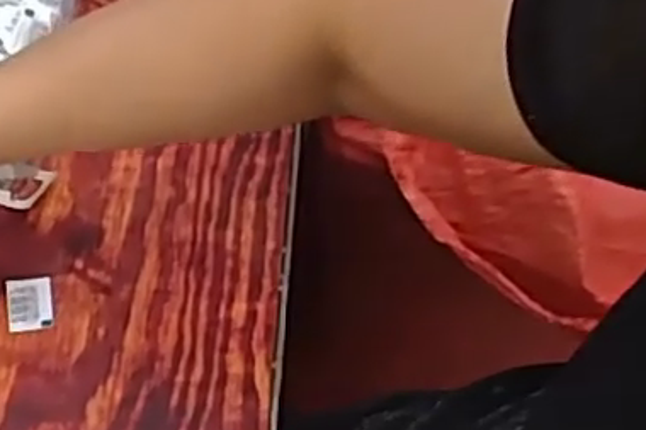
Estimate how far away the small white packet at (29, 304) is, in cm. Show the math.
Edge pixels: (30, 278), (30, 331)
Physical size ≈ 2.9 cm
Size in pixels = 331 - 278 = 53 px
Focal length ≈ 1040 px
Distance = focal length × physical size / size in pixels = 1040 × 2.9 / 53 = 56.9 cm
